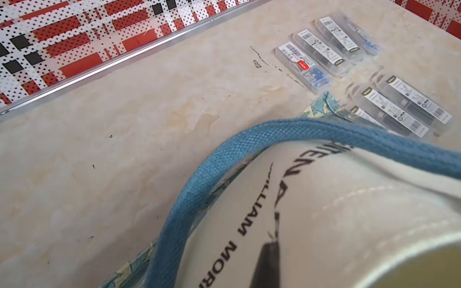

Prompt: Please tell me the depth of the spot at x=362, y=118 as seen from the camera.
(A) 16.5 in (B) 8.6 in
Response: A

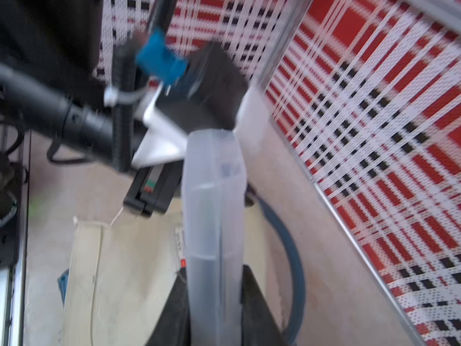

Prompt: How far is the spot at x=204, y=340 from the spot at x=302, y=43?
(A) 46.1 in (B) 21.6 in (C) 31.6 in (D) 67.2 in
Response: C

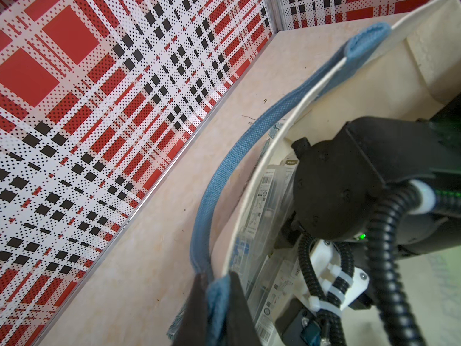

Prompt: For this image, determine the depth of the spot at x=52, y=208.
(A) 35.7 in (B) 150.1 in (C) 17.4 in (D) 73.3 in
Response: C

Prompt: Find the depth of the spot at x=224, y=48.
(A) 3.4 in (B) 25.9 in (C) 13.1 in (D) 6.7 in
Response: B

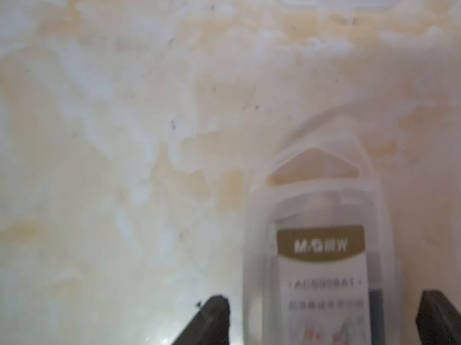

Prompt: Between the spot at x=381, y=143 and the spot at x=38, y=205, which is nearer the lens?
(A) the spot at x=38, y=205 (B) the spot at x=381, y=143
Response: B

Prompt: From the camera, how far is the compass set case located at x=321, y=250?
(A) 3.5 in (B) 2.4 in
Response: A

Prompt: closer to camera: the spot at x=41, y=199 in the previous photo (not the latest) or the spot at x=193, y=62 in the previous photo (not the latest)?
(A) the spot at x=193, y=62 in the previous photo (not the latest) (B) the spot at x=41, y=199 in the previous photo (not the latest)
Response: B

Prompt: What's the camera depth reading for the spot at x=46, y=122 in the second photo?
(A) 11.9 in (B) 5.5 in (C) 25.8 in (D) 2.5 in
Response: B

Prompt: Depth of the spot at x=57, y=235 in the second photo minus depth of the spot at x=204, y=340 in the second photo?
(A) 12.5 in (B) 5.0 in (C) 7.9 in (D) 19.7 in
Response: A

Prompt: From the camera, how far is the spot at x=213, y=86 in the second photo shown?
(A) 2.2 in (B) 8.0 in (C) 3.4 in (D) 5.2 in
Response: C

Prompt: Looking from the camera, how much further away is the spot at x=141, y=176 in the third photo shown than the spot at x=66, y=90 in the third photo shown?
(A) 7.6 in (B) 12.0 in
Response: A

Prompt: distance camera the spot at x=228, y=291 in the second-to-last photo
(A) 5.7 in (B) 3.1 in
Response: B

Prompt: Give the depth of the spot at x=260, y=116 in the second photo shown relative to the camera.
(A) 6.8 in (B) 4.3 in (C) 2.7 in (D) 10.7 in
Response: B

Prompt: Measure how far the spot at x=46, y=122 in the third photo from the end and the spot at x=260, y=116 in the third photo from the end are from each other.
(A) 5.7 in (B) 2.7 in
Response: A

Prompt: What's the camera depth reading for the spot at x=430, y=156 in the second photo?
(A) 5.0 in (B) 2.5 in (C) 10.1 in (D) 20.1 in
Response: D

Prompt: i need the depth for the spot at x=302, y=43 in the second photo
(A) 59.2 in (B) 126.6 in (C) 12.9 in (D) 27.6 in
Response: D

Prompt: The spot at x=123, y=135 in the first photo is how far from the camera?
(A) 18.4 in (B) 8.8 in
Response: A

